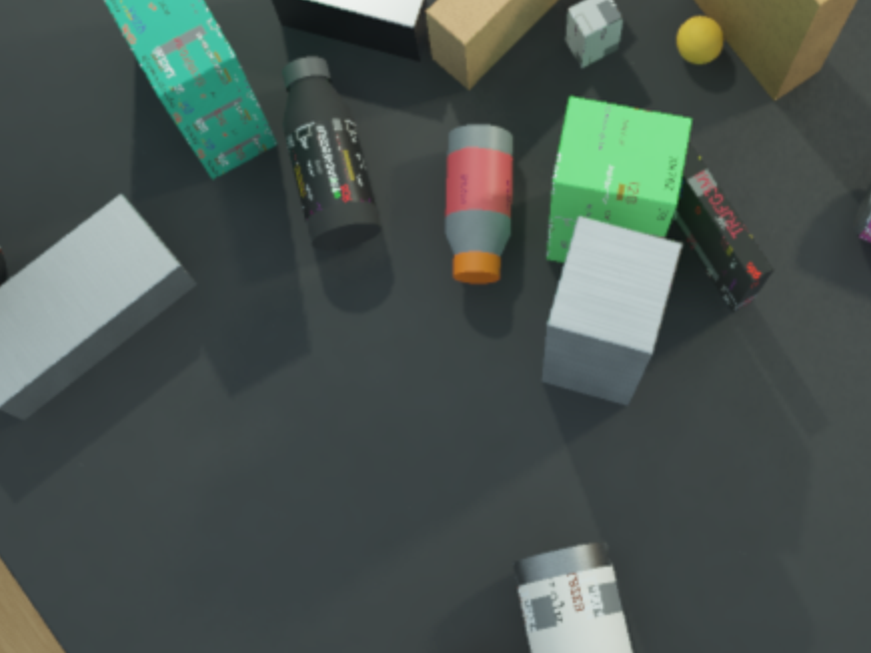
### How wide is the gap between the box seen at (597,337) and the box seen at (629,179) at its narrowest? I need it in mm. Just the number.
19

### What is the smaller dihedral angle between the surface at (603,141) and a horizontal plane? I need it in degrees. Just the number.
0

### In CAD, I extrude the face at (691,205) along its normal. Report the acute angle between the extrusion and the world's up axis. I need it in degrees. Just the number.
89

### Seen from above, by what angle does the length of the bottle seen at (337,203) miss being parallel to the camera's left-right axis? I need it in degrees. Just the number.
76

